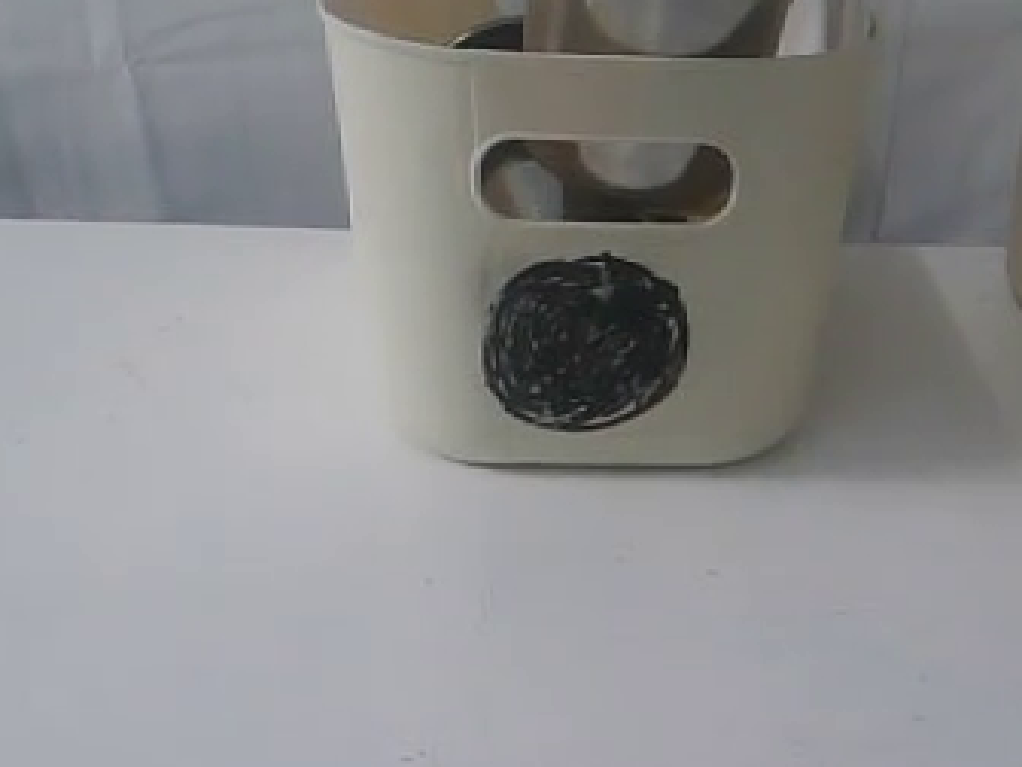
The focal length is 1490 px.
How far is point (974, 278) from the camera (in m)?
0.673
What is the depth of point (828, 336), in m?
0.618
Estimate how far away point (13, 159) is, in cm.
75.5
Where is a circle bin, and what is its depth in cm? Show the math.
Location: (542, 336)
Endpoints: (351, 199), (847, 199)
Size in the image = 847 − 351 = 496 px
Actual size ≈ 15.6 cm
Depth = focal length × actual size ÷ size in the image = 1490 × 15.6 ÷ 496 = 46.9 cm
